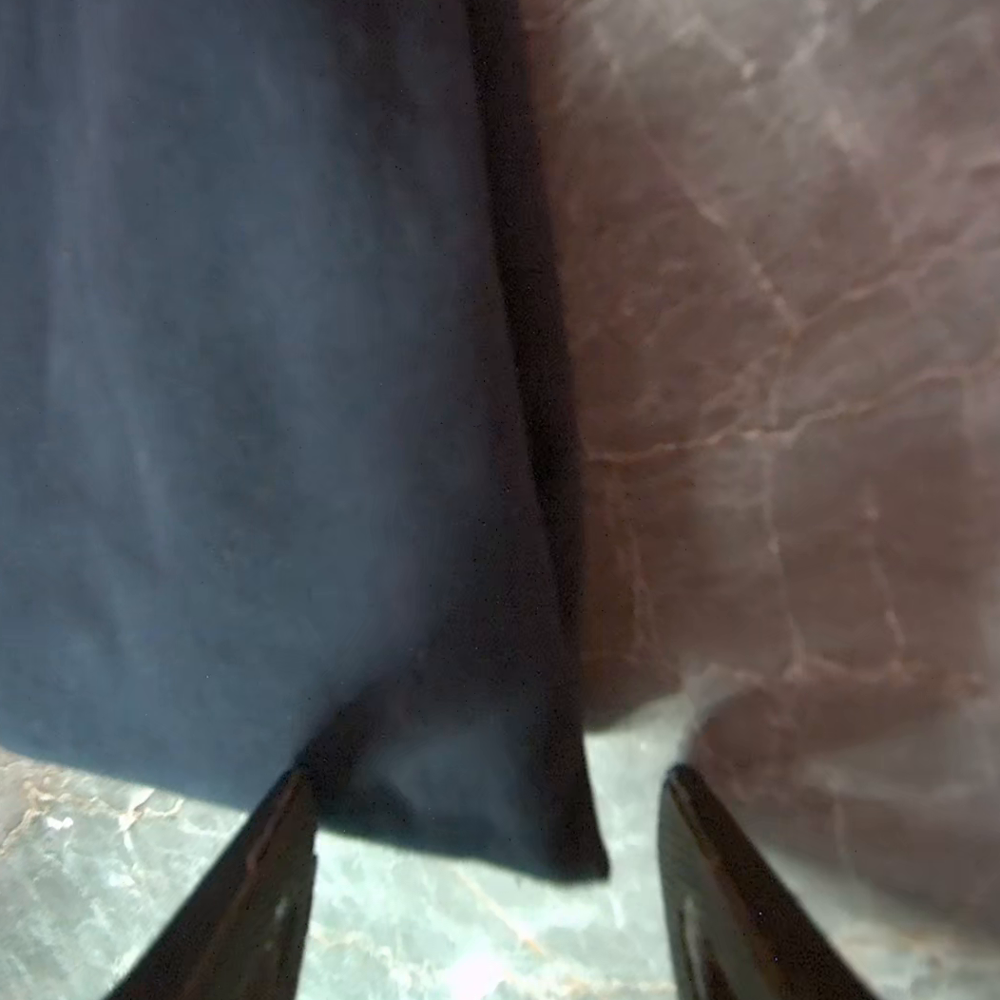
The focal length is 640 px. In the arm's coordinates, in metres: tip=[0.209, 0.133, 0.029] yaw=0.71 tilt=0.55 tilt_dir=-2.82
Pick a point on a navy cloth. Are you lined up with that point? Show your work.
Navy cloth: at (61, 198)
Going straight down, the gripper lands at: (489, 777)
Gap right in the picture ≈ -0.062 m
Gap up in the picture ≈ 0.081 m
Picture right, in the arm's axes = (cos(yaw), sin(yaw)) = (cos(0.71), sin(0.71)) = (0.758, 0.652)
Picture up, in the arm's axes = (-sin(yaw), cos(yaw)) = (-0.652, 0.758)
Move = gap right × picture right + gap up × picture up = -0.062 × (0.758, 0.652) + 0.081 × (-0.652, 0.758) = (-0.100, 0.021) m
New position = tip + move = (0.209, 0.133) + (-0.100, 0.021) = (0.109, 0.154) m
Length of the move = √((-0.100)² + 0.021²) = 0.102 m
Lined up (within 0.02 m)? 0.102 ≥ 0.02, so no
